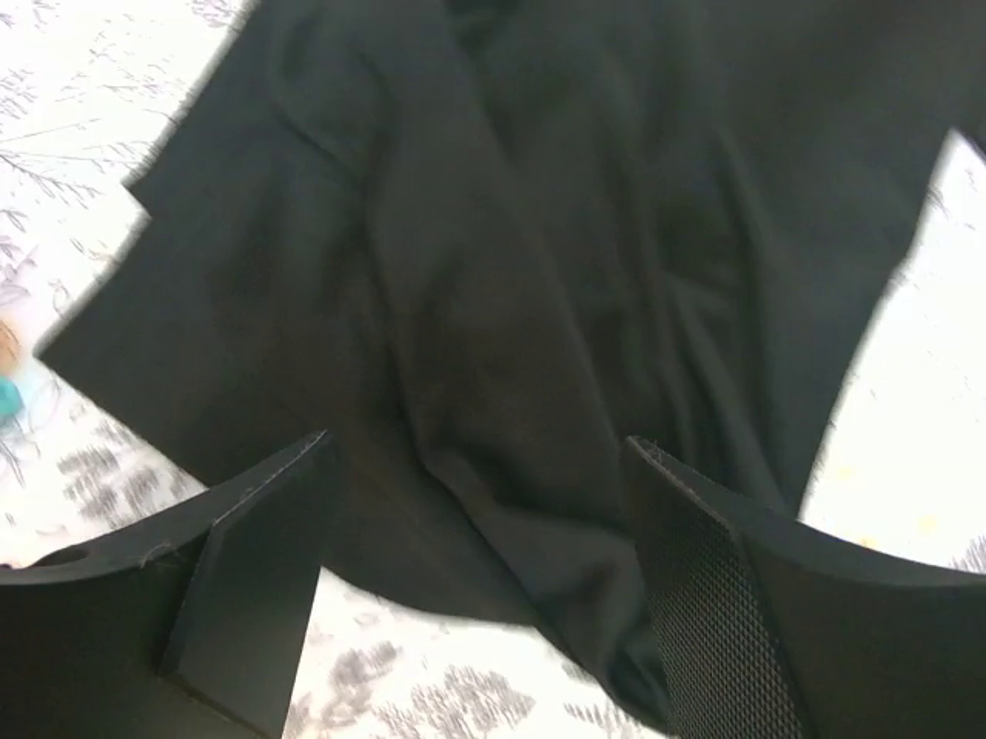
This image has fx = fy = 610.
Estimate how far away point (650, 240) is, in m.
0.242
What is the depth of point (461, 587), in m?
0.252
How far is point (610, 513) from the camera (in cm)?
23.6
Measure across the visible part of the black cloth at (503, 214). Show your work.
True size ≈ 28.3 cm
Endpoints: (213, 76), (842, 375)
Size in the image = √((842 − 213)² + (375 − 76)²) = 696 px
